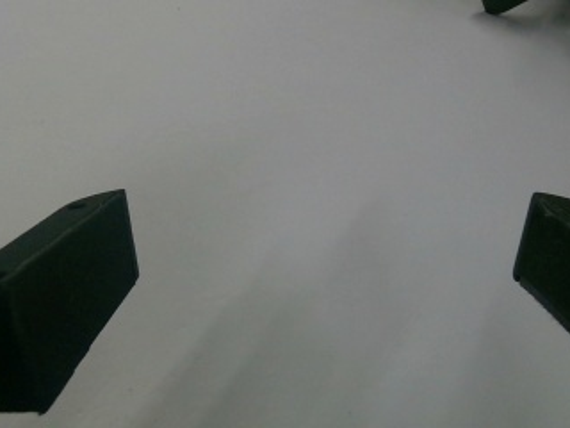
What depth does the camera see point column 428, row 150 at in inches? Format: JSON -> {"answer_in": 7.4}
In the actual world, point column 524, row 97 is how far from point column 421, row 40 in inches? Format: JSON -> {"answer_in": 2.7}
Pick the nearer of point column 380, row 336 and point column 524, row 97. Format: JSON -> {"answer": "point column 380, row 336"}
how far is point column 380, row 336 from point column 300, row 116 in real life
Answer in inches. Format: JSON -> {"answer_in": 4.5}
Depth estimate for point column 300, row 116, please. Answer in inches. Format: JSON -> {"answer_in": 7.8}
